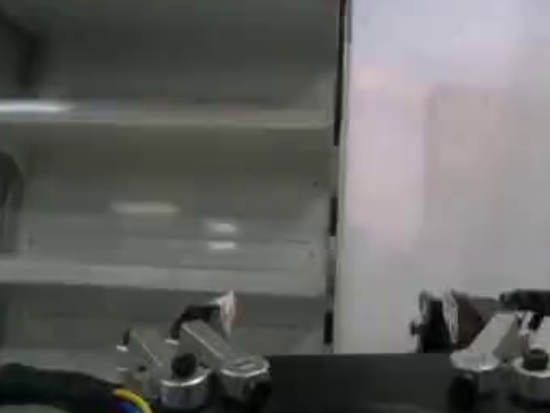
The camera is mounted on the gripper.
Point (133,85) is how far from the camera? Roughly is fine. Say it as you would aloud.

One hundred sixty-three centimetres

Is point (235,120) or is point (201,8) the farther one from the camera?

Point (201,8)

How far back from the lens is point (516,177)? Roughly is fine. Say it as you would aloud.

One hundred sixty-three centimetres

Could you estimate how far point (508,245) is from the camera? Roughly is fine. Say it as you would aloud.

One hundred sixty-one centimetres

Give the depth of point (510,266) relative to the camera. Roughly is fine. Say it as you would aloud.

One hundred sixty centimetres

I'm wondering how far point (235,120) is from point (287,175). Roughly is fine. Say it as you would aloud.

Thirty-seven centimetres

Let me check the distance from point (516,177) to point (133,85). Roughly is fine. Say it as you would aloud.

One hundred twenty-one centimetres

